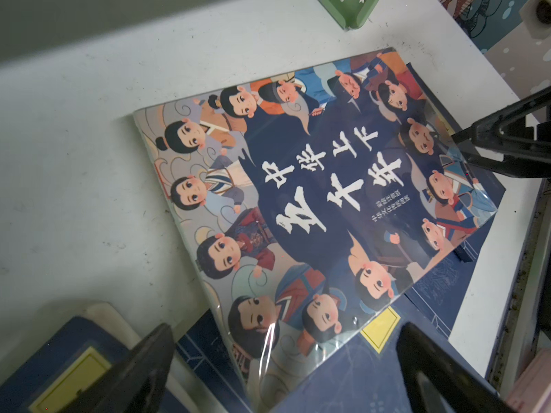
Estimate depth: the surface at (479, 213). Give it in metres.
Around 0.186 metres.
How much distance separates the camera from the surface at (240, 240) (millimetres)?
Around 135 millimetres.
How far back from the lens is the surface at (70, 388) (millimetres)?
Around 107 millimetres.
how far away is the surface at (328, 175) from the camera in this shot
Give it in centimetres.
Around 16.3 centimetres.
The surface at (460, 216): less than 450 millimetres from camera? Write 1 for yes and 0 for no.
1
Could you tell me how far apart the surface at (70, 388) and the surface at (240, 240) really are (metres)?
Around 0.094 metres.
